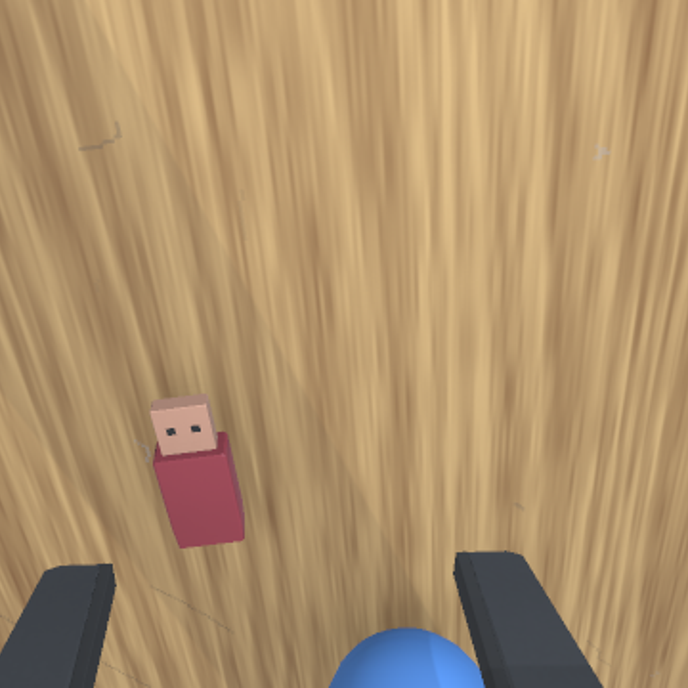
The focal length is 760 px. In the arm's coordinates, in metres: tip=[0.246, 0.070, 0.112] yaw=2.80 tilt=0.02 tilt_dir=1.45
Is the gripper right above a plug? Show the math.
Plug: at (195, 473)
Going straight down, the gripper lands at: (276, 321)
Error right in the image: about -0.018 m
Error up in the image: about -0.032 m
Image right, in the arm's axes = (cos(yaw), sin(yaw)) = (cos(2.80), sin(2.80)) = (-0.942, 0.335)
Image up, in the arm's axes = (-sin(yaw), cos(yaw)) = (-0.335, -0.942)
Move = error right * image right + error up * image up = -0.018 * (-0.942, 0.335) + (-0.032) * (-0.335, -0.942) = (0.028, 0.024) m
Target = tip + move = (0.246, 0.070) + (0.028, 0.024) = (0.274, 0.094) m
Length of the move = sqrt(0.028^2 + 0.024^2) = 0.037 m
Lined up (within 0.02 m)? 0.037 >= 0.02, so no
